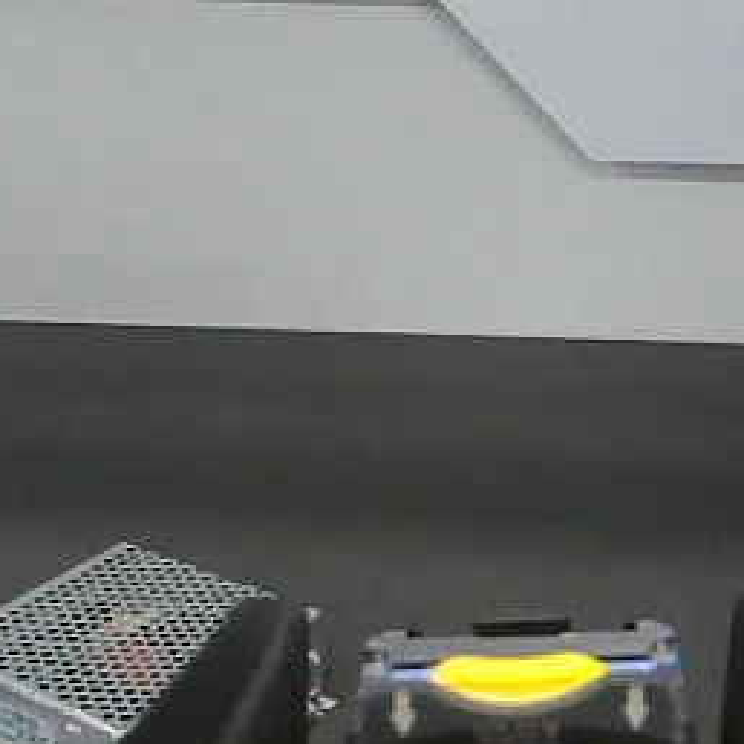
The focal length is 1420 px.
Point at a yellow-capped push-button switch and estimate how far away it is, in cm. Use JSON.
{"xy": [508, 682], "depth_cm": 11.3}
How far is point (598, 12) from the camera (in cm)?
87.7
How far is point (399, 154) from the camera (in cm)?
94.5
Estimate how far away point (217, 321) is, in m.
0.995
